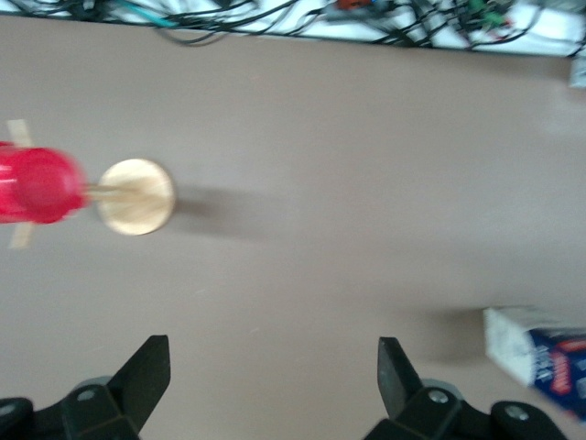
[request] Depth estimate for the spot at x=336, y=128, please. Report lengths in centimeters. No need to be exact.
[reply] 55 cm
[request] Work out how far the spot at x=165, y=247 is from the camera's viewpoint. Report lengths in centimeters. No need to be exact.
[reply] 58 cm
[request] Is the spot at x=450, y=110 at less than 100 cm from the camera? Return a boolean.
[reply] True
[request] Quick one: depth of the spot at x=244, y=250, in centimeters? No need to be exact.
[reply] 56 cm
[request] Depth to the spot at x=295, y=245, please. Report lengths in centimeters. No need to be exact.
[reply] 56 cm
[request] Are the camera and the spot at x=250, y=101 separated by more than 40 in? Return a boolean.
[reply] False
